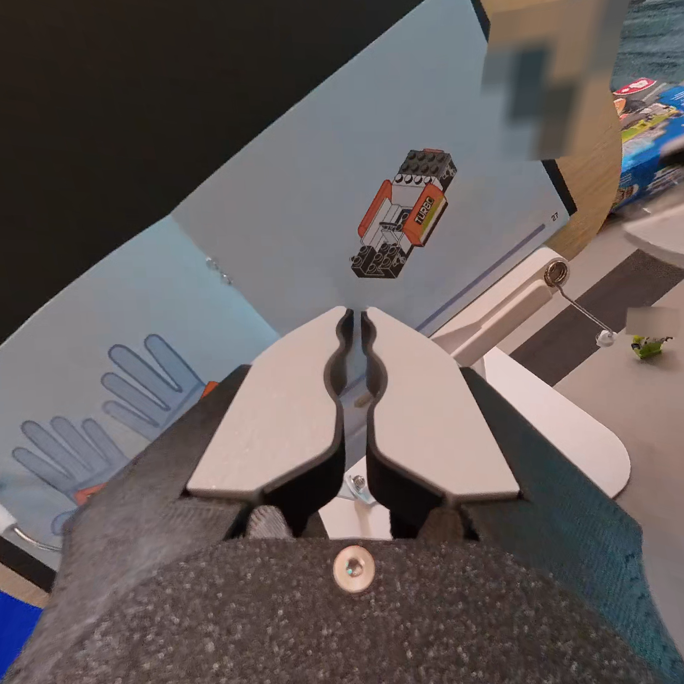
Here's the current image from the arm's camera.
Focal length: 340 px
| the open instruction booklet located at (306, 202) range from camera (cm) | 12.6 |
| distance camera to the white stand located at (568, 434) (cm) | 25.0 |
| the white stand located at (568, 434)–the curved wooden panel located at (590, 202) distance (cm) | 17.7 |
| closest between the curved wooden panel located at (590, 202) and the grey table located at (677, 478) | curved wooden panel |
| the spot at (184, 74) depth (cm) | 11.0 |
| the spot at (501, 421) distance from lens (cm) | 7.7 |
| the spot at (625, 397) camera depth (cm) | 24.7 |
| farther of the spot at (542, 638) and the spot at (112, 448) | spot at (112, 448) |
